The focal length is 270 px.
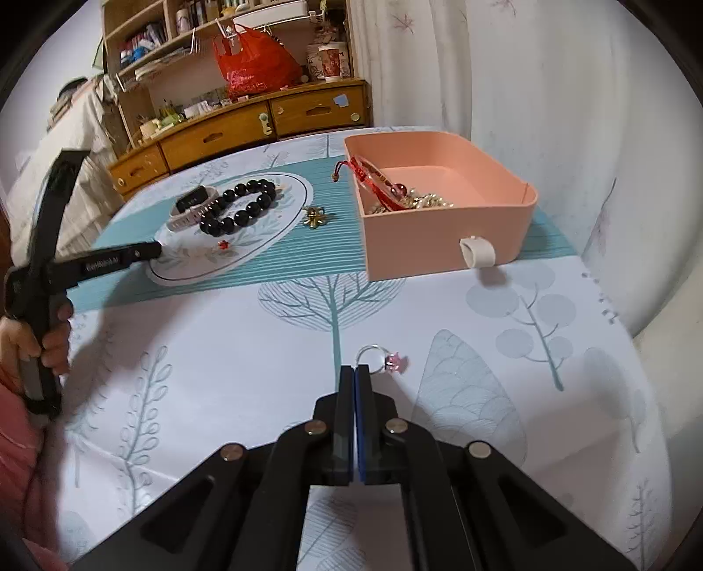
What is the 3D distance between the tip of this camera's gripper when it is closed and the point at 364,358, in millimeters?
12

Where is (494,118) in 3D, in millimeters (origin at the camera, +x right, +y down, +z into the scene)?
(176, -228, 241)

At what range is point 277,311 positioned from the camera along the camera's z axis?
0.163m

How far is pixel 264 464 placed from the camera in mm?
66

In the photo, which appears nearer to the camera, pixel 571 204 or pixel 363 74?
pixel 571 204

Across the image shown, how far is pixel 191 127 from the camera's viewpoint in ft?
2.364

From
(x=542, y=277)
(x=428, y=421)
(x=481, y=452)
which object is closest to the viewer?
(x=481, y=452)

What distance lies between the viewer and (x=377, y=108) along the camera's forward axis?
676mm

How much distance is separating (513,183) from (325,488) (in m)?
0.233

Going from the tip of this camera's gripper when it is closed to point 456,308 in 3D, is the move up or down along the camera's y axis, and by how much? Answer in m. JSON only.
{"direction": "up", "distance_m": 0.033}

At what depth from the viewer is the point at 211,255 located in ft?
0.693

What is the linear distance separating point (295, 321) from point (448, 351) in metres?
0.089

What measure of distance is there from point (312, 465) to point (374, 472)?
0.058 feet

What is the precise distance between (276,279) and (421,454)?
0.490 ft

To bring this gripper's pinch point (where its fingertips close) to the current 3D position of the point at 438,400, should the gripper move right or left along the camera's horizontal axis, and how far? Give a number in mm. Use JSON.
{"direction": "right", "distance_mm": 40}

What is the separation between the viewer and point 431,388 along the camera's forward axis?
4.82 inches

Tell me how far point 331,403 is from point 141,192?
61.7cm

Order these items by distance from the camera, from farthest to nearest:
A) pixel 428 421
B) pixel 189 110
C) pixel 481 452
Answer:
1. pixel 189 110
2. pixel 428 421
3. pixel 481 452

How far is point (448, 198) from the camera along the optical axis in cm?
22.6

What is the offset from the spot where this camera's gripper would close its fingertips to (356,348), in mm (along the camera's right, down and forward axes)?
(1, -12, 12)

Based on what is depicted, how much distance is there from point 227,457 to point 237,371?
0.084 m

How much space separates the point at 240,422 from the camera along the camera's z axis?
0.119 m

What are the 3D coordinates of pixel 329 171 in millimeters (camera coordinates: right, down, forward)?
(-27, -154, 289)

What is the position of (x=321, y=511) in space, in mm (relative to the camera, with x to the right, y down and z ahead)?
(-14, 90, 90)

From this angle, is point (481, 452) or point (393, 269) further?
point (393, 269)

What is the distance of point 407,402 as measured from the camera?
0.120 metres
